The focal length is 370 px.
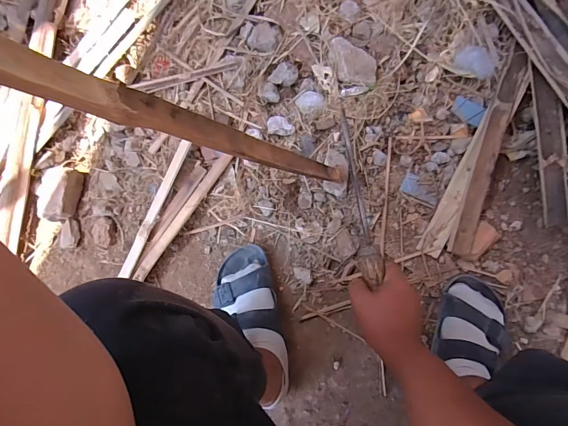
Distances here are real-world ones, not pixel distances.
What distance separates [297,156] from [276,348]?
30.5cm

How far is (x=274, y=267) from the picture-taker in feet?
2.251

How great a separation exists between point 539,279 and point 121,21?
95.8 cm

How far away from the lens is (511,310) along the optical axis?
0.626 meters

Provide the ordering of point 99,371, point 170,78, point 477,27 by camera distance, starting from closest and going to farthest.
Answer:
point 99,371 → point 477,27 → point 170,78

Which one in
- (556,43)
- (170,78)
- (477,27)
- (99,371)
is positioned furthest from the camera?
(170,78)

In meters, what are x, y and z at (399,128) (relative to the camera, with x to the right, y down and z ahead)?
(0.215, -0.157, 0.679)

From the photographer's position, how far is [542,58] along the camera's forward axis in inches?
23.57

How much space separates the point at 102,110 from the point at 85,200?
63.5 centimetres

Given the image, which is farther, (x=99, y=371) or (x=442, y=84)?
(x=442, y=84)

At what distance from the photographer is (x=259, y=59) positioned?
0.726m

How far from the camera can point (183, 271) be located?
2.347ft

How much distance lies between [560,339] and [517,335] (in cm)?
6.4

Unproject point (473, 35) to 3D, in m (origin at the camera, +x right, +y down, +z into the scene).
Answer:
(0.343, -0.321, 0.661)

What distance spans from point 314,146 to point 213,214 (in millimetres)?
234

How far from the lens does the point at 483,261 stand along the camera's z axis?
25.03 inches

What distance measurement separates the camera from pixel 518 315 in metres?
0.625

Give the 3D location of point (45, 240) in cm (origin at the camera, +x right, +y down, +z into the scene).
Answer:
(-50.5, 5.7, 77.5)

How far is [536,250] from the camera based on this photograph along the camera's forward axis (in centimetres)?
64.4

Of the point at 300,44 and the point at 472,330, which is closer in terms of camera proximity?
the point at 472,330

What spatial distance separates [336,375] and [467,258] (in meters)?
0.305

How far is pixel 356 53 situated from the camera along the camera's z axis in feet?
2.230

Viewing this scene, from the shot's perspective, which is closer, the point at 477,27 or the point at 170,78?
the point at 477,27
